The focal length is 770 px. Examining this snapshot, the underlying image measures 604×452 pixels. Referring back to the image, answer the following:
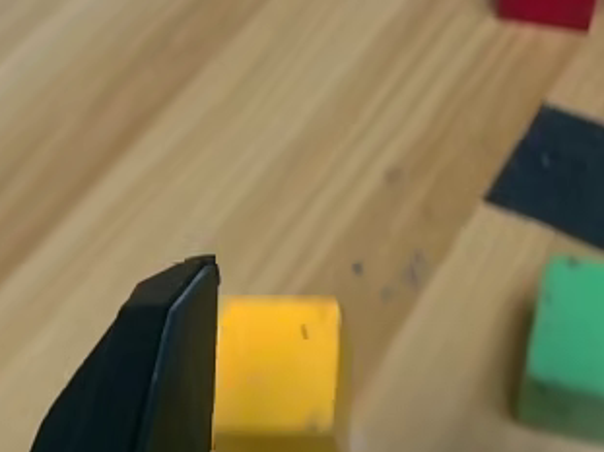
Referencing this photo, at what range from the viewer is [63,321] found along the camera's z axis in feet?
0.914

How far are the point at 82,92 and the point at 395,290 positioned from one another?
17.1 cm

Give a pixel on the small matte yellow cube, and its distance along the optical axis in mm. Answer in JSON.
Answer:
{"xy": [278, 367], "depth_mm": 215}

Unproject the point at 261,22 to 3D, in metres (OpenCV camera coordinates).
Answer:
(-0.018, -0.093, 0.352)

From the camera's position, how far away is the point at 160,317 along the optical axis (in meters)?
0.100

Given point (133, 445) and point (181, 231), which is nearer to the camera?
point (133, 445)

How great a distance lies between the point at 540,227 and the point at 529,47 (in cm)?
9.1

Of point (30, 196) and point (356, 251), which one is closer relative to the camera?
point (356, 251)

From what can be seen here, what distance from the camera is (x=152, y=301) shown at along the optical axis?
0.103 meters

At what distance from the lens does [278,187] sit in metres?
0.298

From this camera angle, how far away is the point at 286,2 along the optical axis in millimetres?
356

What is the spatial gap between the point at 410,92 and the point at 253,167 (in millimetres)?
72

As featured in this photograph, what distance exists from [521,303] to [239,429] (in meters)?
0.107

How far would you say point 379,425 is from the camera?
0.240 m

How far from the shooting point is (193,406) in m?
0.104

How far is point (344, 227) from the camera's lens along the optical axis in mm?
283

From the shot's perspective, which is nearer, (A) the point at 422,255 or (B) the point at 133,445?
(B) the point at 133,445

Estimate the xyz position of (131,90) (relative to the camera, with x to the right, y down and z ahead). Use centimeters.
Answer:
(-7.4, -5.9, 33.9)
